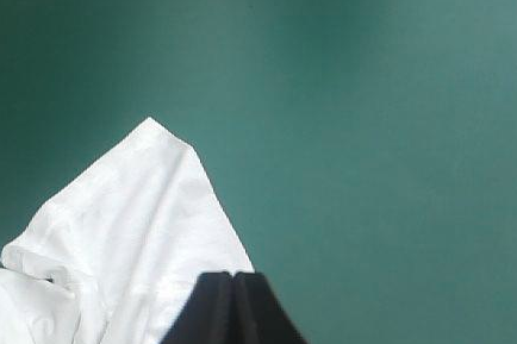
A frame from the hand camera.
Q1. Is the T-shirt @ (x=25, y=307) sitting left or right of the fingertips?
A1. Left, judging by the image.

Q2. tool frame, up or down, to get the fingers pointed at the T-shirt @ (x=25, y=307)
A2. It's down in the gripper's frame.

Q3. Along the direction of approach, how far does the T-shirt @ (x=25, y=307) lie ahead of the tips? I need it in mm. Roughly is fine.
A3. About 286 millimeters.

